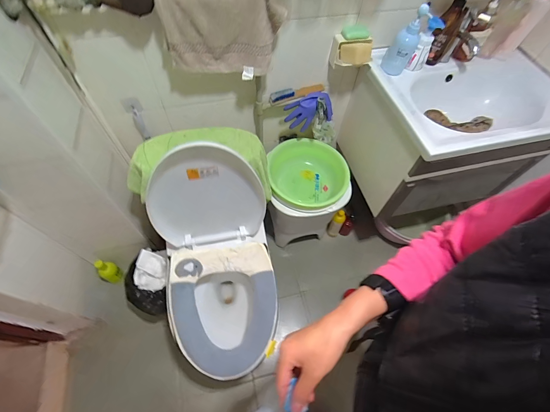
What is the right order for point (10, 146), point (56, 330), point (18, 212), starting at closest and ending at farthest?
point (10, 146) → point (18, 212) → point (56, 330)

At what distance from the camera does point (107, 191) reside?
991 millimetres

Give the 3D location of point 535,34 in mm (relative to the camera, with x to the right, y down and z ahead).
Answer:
(881, -580, 951)

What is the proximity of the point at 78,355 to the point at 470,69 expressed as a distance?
1918 millimetres

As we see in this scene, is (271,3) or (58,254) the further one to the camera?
(58,254)

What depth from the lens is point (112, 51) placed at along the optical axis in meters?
0.81

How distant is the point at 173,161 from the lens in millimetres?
730

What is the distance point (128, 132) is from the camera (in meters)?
1.03

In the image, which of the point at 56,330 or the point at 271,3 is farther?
the point at 56,330

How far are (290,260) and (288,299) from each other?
8.00 inches

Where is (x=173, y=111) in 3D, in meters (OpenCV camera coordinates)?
(-0.367, -0.343, 1.025)

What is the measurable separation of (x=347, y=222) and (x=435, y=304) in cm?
120.5

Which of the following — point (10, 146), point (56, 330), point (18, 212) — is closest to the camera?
point (10, 146)

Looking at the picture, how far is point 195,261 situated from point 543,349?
95.6 cm

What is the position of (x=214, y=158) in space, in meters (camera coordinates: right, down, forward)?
(-0.163, -0.128, 0.755)

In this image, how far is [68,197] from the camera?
3.073 ft

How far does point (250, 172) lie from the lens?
2.678 feet

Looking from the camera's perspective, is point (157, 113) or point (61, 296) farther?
point (61, 296)

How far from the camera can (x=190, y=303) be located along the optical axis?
943 mm

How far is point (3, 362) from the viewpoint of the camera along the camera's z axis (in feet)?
3.94

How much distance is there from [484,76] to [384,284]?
42.65 inches

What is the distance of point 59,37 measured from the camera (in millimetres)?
697

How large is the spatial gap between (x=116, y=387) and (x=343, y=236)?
1229mm
